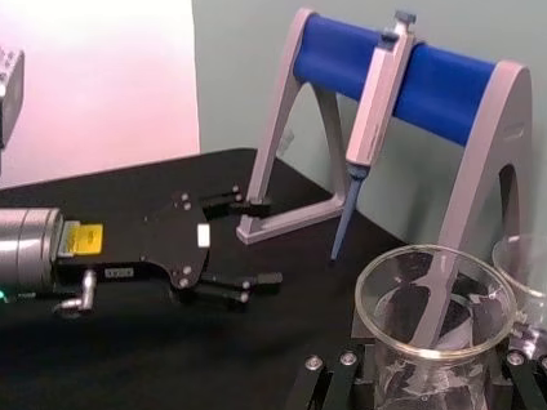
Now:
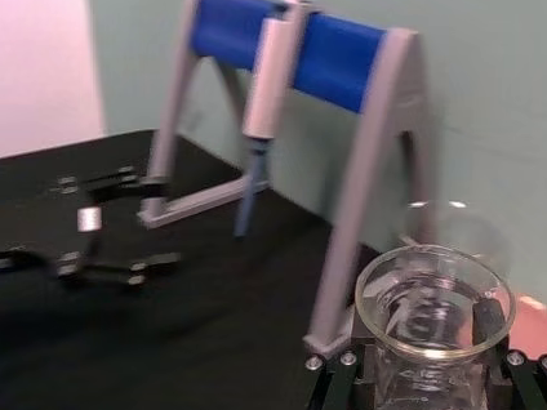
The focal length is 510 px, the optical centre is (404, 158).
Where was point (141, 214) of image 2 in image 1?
[238, 230]
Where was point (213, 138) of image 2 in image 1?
[303, 160]
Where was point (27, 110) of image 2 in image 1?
[137, 126]
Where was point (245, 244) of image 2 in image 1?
[335, 267]
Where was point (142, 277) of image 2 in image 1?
[248, 295]
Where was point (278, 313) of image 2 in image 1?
hidden
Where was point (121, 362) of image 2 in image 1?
[220, 375]
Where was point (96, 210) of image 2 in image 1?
[208, 226]
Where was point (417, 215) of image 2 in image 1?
[512, 250]
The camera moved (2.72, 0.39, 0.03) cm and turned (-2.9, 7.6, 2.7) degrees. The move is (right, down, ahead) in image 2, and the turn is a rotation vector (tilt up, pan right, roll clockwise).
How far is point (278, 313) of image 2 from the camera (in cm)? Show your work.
Same point in image 1: hidden, so can't triangulate
Depth by eye ~ 47.6 cm
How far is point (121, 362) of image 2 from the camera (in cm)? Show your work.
Same point in image 1: (220, 375)
Lens distortion: small
With the camera's turn undone = (220, 375) rotated by (2.9, -7.6, -2.7) degrees = (155, 367)
Parallax in x = 155 - 121 = 34 px
Pixels from centre = 155 - 404 = -249 px
Depth = (focal length * move right - pixels from centre * move ahead) / parallax = (510 * 2.72 - (-249) * 0.03) / 34 = (1387.2 - (-7.47)) / 34 = 1394.67 / 34 = 41.0 cm
